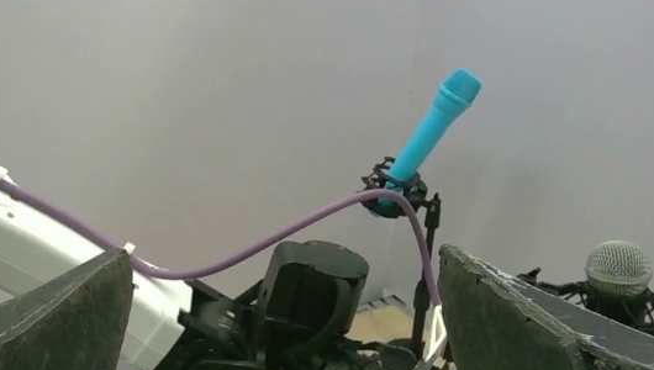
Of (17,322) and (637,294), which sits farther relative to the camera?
(637,294)

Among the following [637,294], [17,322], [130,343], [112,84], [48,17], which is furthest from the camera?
[112,84]

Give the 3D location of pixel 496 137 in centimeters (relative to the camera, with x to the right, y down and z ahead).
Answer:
(25.4, -7.1, 83.0)

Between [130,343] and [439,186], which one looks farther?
[439,186]

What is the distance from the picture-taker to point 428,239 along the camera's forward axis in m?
0.77

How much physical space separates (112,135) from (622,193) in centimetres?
65.5

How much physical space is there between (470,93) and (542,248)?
10.03 inches

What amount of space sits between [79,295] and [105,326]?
0.052 feet

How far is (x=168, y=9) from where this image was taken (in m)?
0.69

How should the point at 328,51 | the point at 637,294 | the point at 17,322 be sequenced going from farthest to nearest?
the point at 328,51
the point at 637,294
the point at 17,322

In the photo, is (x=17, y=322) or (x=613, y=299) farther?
(x=613, y=299)

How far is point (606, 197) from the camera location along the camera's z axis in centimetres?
69.7

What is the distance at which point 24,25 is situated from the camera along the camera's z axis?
0.61 meters

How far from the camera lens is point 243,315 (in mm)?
409

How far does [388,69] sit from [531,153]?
28.1 centimetres

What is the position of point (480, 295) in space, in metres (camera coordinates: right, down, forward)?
(0.032, 0.023, 0.113)

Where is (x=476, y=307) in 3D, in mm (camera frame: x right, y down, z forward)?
(31, 26, 113)

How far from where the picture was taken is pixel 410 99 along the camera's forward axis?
0.97 meters

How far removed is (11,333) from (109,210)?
0.70 meters

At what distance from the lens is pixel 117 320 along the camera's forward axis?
0.13 meters

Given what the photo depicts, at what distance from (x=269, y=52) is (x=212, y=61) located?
90 millimetres

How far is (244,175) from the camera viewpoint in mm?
835

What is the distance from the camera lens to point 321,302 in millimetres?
372
